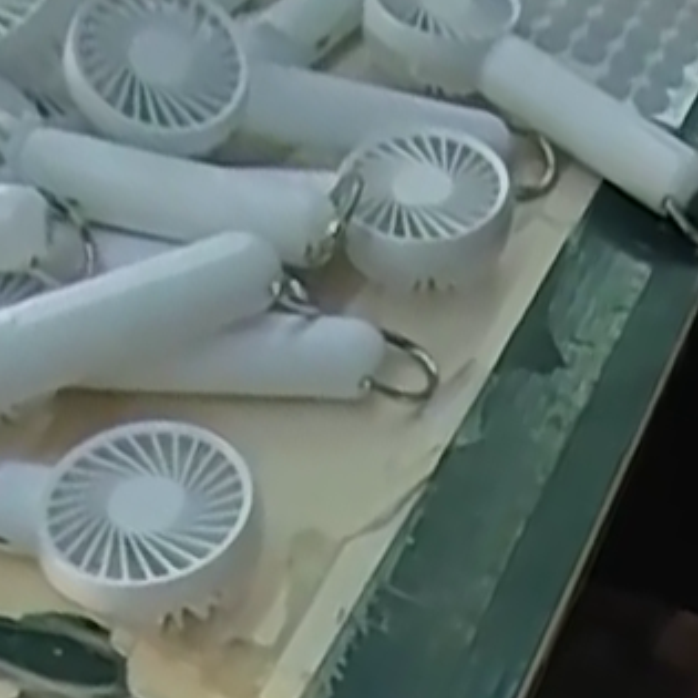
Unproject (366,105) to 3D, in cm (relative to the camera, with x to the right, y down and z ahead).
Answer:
(0.7, -8.1, 48.1)

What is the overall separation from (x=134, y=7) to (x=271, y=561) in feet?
0.619

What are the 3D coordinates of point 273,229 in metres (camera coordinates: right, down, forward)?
(-0.023, -0.036, 0.439)

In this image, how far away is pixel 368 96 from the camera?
481mm

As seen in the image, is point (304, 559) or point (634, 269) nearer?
point (304, 559)

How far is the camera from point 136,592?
0.354 meters

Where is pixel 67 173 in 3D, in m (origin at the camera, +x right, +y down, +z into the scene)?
(-0.084, -0.052, 0.442)

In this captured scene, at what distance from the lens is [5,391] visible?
38.0 cm

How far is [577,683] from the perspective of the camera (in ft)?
3.607

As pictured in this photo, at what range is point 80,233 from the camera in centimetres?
43.7

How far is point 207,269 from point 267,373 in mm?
35

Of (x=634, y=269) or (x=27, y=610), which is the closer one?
(x=27, y=610)

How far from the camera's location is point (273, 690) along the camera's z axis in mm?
365

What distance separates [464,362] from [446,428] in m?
0.027

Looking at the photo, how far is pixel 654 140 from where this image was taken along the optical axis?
48.2 centimetres

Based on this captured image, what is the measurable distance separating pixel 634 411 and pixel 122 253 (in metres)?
0.167

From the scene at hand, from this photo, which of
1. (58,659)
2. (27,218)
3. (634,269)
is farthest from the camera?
(634,269)

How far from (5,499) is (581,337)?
0.613 feet

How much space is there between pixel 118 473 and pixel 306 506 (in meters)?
0.056

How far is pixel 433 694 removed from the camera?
36.3 centimetres

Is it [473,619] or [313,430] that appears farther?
[313,430]

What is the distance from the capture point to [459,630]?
14.80 inches

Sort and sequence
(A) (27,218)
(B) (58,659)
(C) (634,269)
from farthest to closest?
(C) (634,269) → (A) (27,218) → (B) (58,659)
